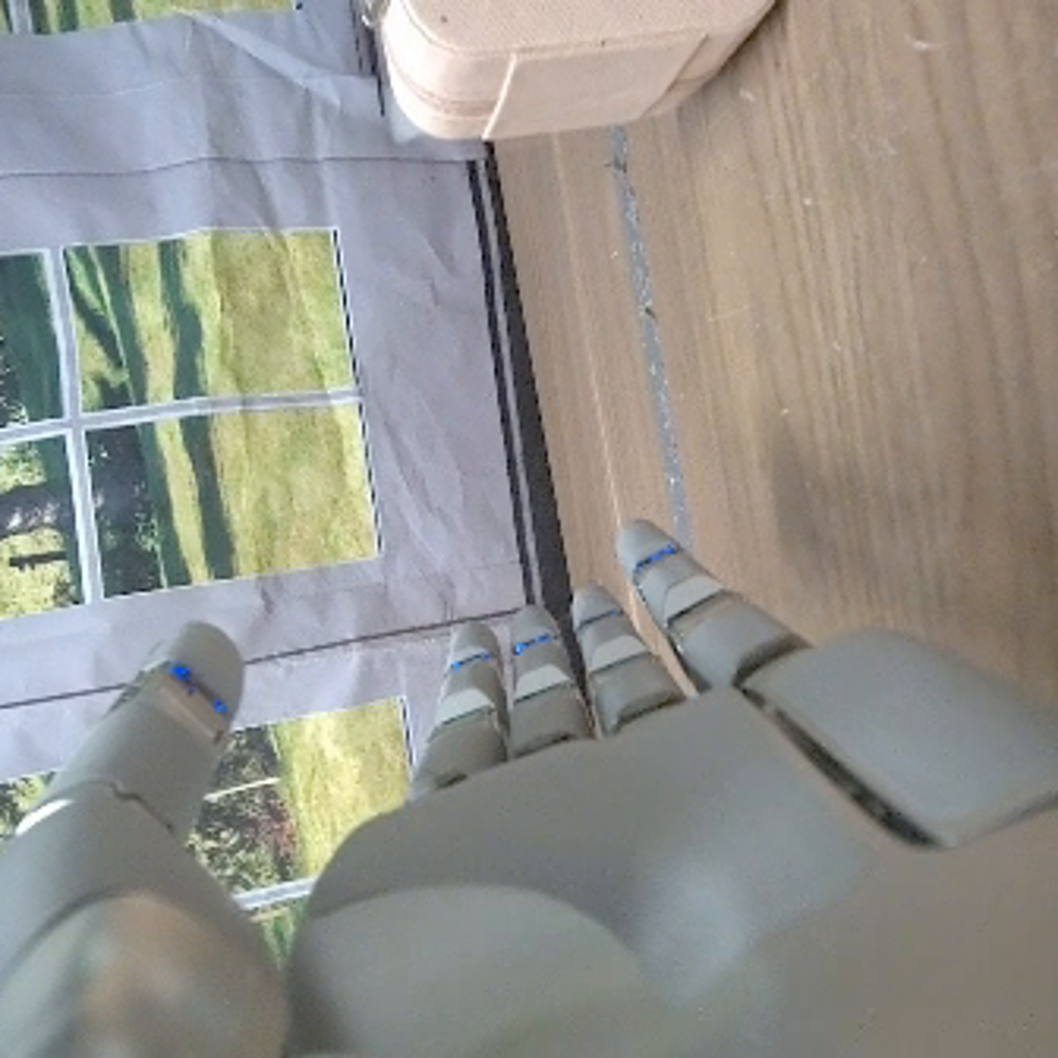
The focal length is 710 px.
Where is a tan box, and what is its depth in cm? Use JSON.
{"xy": [511, 67], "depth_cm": 16.9}
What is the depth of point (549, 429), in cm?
53.9
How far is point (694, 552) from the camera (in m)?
0.30
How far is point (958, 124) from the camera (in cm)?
13.5
